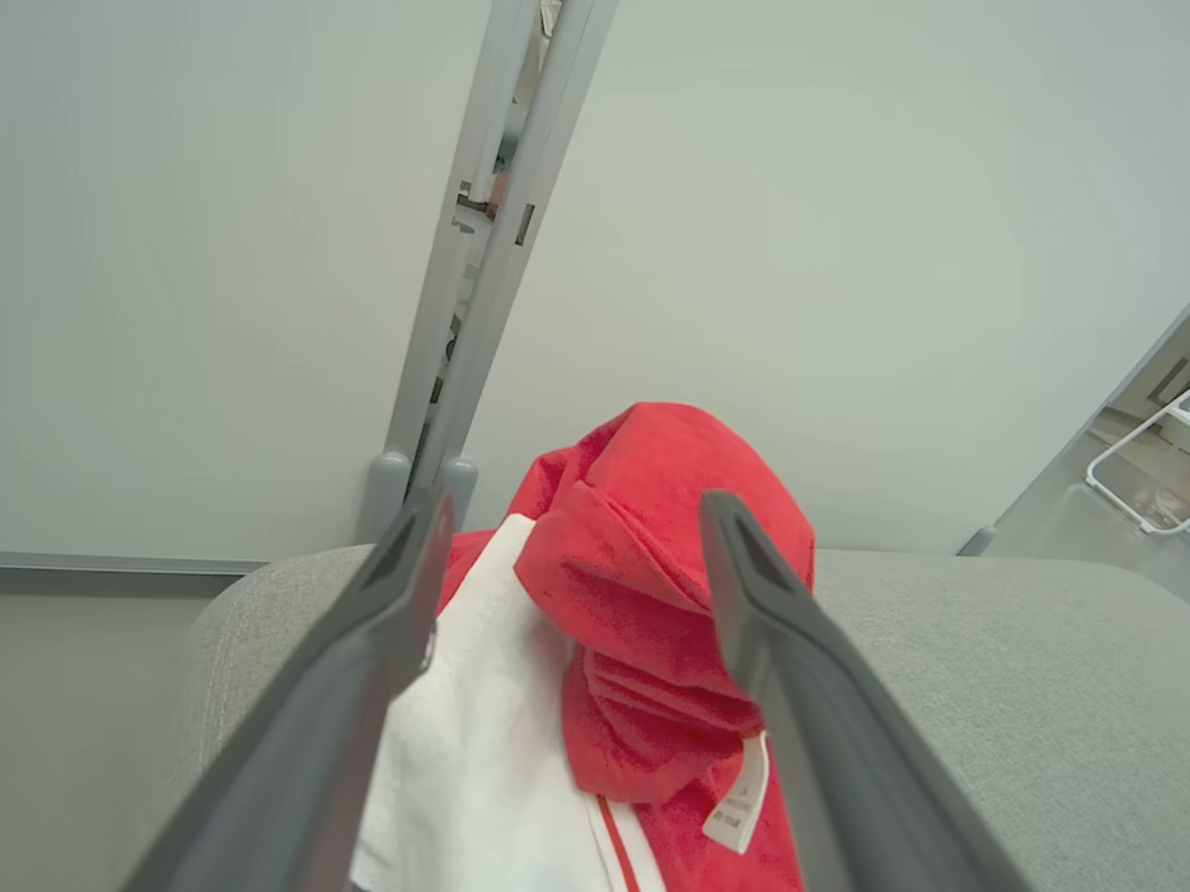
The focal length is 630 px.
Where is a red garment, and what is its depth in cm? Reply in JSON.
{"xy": [663, 716], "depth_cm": 18.7}
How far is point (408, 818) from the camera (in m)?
0.191
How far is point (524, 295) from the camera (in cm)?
57.1
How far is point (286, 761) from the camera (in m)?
0.063
